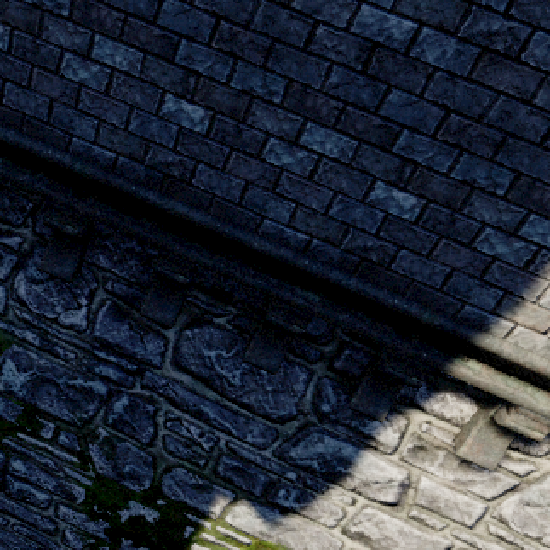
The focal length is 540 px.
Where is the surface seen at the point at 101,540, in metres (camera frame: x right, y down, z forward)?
(-2.18, 3.26, 6.79)

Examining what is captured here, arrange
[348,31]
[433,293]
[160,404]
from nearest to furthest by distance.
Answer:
1. [348,31]
2. [433,293]
3. [160,404]

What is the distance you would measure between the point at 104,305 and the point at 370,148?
2894 millimetres

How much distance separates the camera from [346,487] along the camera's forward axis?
226 inches

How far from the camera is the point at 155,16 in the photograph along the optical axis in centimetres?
326

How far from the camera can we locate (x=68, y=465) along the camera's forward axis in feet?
20.4

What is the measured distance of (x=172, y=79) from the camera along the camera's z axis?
3.44 metres

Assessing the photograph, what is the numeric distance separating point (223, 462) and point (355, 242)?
3.11 m

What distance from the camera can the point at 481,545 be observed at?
19.2ft

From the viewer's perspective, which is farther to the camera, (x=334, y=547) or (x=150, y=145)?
(x=334, y=547)

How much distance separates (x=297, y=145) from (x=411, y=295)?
1.34 meters

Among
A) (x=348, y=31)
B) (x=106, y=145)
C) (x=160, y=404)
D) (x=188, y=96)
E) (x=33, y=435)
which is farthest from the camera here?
(x=33, y=435)

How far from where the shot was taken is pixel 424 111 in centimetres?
339

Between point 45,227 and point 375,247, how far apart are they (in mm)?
2890

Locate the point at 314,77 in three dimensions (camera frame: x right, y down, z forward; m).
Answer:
(0.23, -1.24, 3.35)

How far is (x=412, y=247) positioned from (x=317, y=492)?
124 inches

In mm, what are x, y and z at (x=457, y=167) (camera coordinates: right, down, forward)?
(1111, -687, 3543)

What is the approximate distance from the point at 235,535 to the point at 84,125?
4.86m

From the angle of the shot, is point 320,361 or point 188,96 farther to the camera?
point 320,361

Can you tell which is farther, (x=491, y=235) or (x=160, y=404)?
(x=160, y=404)

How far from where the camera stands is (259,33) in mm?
3253

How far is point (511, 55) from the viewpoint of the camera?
3196 mm

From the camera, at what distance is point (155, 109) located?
355cm
